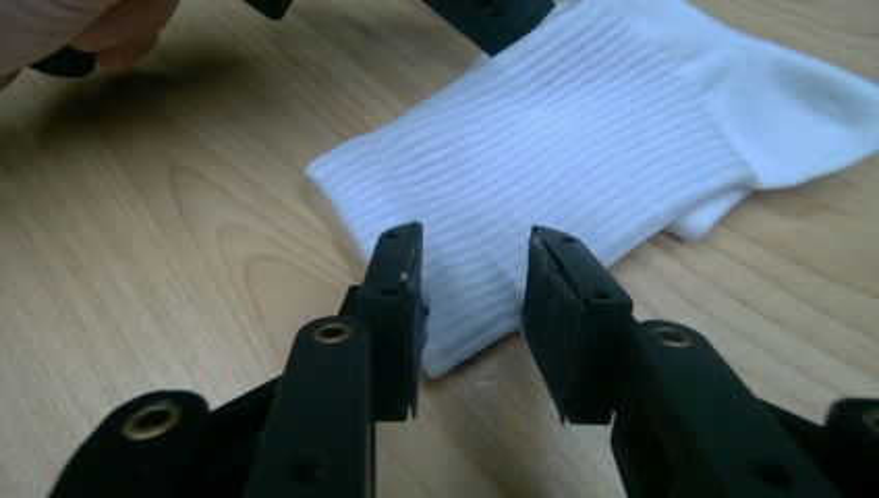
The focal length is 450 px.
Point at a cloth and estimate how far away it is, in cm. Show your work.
Position in the image: (602, 135)
Opposite edges: (540, 27), (647, 236)
Span in the image = √((647 - 540)² + (236 - 27)²) = 235 px
Real span ≈ 6.9 cm
Depth = focal length · real span / span in the image = 450 · 6.9 / 235 = 13.2 cm
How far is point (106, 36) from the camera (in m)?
0.127
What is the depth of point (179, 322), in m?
0.115
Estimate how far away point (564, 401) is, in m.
0.074
